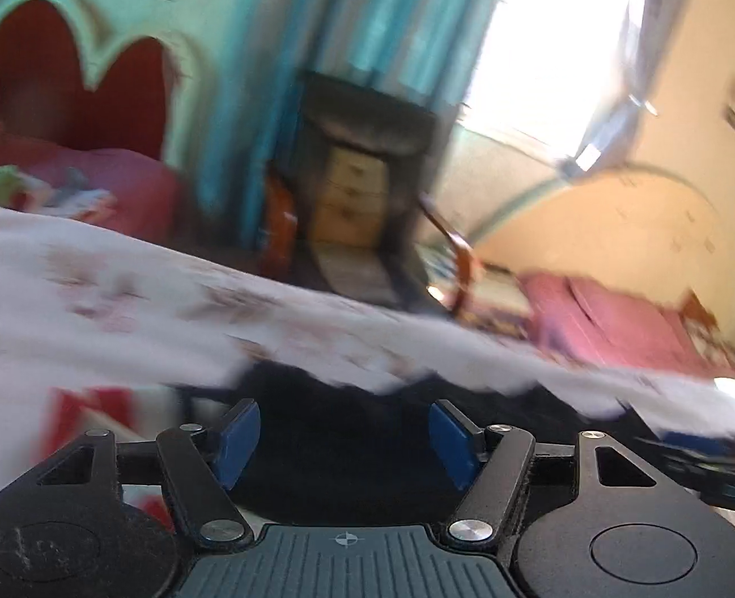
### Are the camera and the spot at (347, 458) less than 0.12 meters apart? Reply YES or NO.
NO

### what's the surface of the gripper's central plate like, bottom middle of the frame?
It has parallel vertical ridges and a small round quartered marker near the top.

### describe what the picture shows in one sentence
A blurry bedroom view from above a gripper, with dark fabric on a pale sheet in front and a chair, curtains, a bright window and pink bedding behind.

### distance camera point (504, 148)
~1.56 meters

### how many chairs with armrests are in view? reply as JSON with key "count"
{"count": 1}

